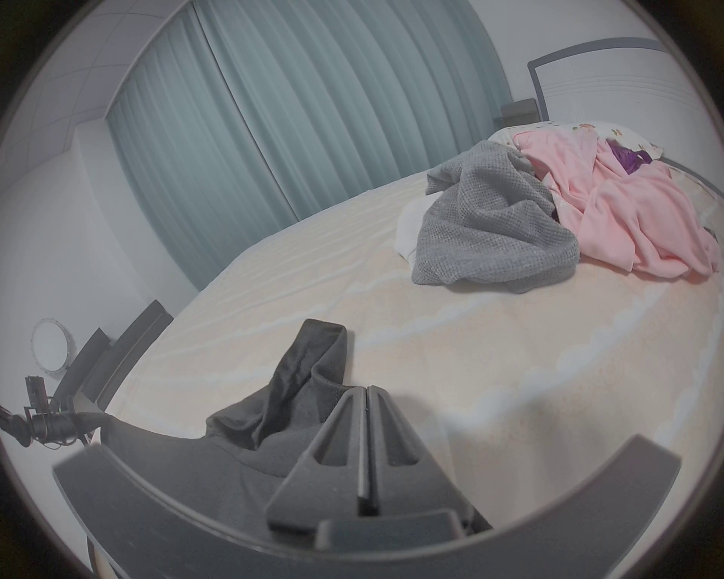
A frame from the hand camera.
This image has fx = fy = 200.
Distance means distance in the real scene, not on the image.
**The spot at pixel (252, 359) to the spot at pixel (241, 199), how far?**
1.585 m

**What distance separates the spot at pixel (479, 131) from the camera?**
0.945 m

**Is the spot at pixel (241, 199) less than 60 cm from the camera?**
no

